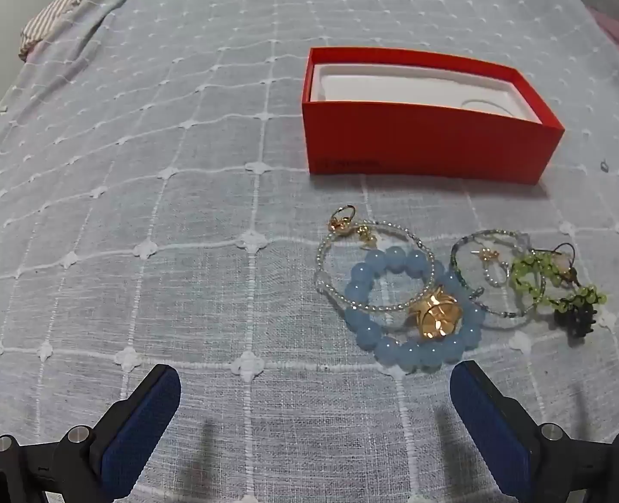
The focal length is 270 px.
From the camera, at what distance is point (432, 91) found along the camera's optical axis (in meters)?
0.191

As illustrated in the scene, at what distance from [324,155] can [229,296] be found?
4.22 inches

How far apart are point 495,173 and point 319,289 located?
0.152 metres

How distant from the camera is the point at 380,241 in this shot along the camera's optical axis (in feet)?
0.561

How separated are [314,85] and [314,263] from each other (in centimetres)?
12.5

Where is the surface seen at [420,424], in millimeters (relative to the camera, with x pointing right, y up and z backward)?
(48, -74, -114)

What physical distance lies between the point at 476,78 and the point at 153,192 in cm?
26.4

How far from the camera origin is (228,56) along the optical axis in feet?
1.165

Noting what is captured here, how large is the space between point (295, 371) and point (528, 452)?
10.3 cm

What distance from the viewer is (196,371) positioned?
13.5 centimetres

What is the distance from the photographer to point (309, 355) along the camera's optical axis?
5.40 inches

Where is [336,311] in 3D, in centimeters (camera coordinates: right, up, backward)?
(1.3, -2.9, -14.9)

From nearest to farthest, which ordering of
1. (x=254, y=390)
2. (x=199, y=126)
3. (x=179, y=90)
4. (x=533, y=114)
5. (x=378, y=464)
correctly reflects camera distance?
1. (x=378, y=464)
2. (x=254, y=390)
3. (x=533, y=114)
4. (x=199, y=126)
5. (x=179, y=90)

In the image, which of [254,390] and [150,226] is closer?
[254,390]

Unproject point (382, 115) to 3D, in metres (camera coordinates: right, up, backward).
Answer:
(0.042, 0.081, -0.169)

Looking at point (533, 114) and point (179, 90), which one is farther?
point (179, 90)

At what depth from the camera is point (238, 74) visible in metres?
0.314

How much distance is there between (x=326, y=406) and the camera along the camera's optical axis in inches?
4.84

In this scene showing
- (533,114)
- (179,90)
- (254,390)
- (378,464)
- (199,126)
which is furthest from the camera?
(179,90)

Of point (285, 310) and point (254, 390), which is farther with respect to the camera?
point (285, 310)

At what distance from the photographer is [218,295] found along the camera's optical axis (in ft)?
0.517

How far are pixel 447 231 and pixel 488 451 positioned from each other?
0.129m

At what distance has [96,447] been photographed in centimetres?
5.3
